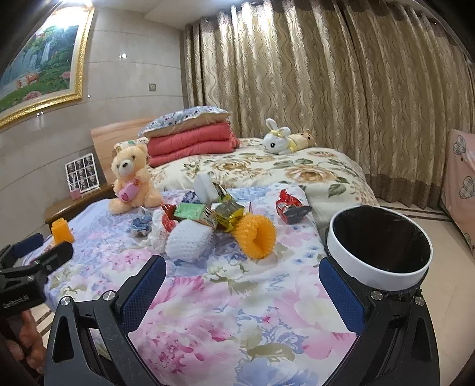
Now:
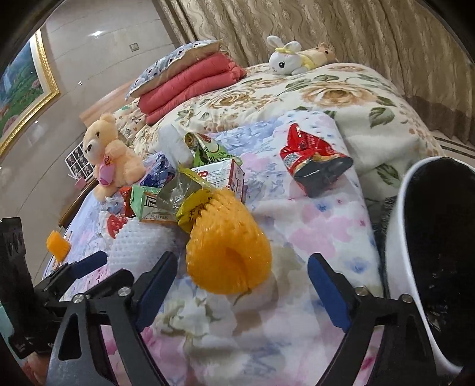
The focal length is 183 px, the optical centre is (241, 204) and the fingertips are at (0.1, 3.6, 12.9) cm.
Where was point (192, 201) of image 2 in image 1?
[237, 213]
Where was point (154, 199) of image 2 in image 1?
[208, 210]
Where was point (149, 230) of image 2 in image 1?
[203, 226]
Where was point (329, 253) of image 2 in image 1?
[299, 245]
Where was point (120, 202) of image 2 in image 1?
[155, 213]
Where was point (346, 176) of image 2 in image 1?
[307, 218]
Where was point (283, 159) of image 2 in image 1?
[277, 204]
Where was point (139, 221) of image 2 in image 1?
[195, 221]
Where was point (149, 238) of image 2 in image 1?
[203, 231]
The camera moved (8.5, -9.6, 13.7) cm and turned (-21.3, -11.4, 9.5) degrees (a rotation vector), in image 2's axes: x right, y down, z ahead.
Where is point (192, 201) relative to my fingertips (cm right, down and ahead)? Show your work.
Match in image 1: (237, 213)
Lens distortion: small
With the camera's turn undone = (237, 213) rotated by (21.3, 11.4, -9.5) degrees = (270, 140)
Parallax in x = 270 - 192 = 78 px
Pixels from centre = 270 - 241 = 29 px
Depth = (focal length · move right - pixels from centre · move ahead) / parallax = (183 · 8.5 - 29 · 13.7) / 78 = (1555.5 - 397.3) / 78 = 1158.2 / 78 = 14.8 cm
Right of the camera = (x - centre x) · depth / focal length = (192 - 241) · 14.8 / 183 = -4.0 cm
Down from the camera = (y - centre y) · depth / focal length = (201 - 204) · 14.8 / 183 = -0.2 cm
Offset = (right, down, depth) - fingertips = (-4.0, -0.2, 14.8) - (0.1, 3.6, 12.9) = (-4.1, -3.8, 1.9) cm
Between the fingers? no
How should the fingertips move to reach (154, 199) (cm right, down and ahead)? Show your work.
Match in image 1: (208, 210)
Lens distortion: too large to triangulate
Depth ≈ 17.1 cm
Right of the camera ≈ -8.8 cm
Down from the camera ≈ -0.4 cm
Offset = (right, down, depth) - fingertips = (-8.8, -0.4, 17.1) - (0.1, 3.6, 12.9) = (-8.9, -4.0, 4.2) cm
Between the fingers? no
